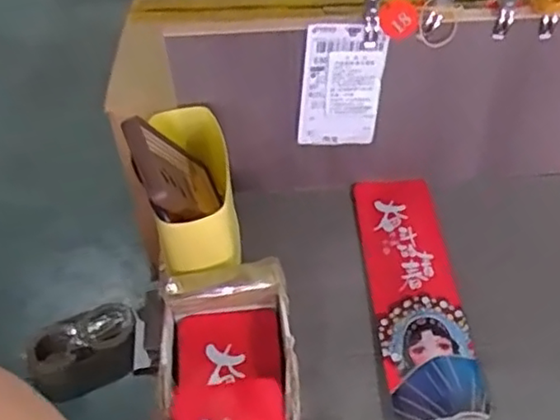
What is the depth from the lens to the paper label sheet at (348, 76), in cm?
60.9
